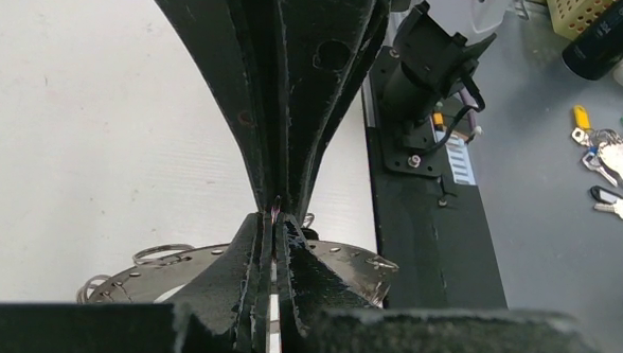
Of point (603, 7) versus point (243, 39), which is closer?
point (243, 39)

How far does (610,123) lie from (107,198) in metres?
0.673

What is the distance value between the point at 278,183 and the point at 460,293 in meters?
0.368

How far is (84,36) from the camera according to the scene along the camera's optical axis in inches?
19.05

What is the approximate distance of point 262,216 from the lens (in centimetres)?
13.7

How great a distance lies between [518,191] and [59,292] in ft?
1.620

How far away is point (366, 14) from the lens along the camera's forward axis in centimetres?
9.6

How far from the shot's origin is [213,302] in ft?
0.252

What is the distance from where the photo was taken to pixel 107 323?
3.3 centimetres

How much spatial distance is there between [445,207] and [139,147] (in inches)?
12.82

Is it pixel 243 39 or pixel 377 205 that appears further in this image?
pixel 377 205

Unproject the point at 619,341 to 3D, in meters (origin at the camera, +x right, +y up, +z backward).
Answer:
(0.312, -0.168, -0.489)

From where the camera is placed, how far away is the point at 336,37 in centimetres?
10.3

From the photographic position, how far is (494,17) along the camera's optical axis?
0.432 meters

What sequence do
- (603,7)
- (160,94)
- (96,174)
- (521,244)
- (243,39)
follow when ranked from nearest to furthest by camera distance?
1. (243,39)
2. (96,174)
3. (160,94)
4. (521,244)
5. (603,7)

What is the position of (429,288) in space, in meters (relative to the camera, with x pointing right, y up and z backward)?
(0.112, -0.107, -0.451)

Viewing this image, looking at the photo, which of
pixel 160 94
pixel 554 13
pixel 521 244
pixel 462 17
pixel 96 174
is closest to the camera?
pixel 96 174

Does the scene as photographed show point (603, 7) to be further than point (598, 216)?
Yes

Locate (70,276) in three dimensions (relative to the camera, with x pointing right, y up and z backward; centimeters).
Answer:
(-19.5, -8.1, -35.8)

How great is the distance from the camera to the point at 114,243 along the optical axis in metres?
0.383

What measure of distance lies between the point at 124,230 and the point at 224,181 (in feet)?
0.338

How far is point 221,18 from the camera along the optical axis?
10.2cm

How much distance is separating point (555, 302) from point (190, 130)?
414 millimetres
